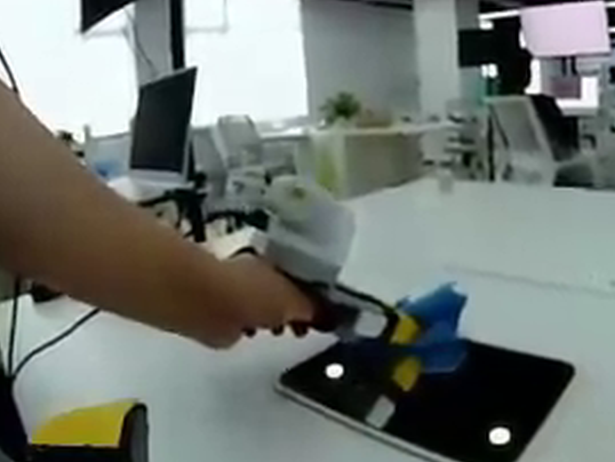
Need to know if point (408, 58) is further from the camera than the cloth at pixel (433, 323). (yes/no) yes
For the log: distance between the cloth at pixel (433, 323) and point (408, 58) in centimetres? I'd say 664.3 cm.
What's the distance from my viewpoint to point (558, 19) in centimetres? I'd say 256.3 cm.
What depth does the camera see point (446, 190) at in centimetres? It's 118.8 cm away.
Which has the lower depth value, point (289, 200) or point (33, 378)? That's point (289, 200).
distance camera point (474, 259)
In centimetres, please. About 68.0 cm.
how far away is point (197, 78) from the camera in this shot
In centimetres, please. 93.6 cm from the camera.
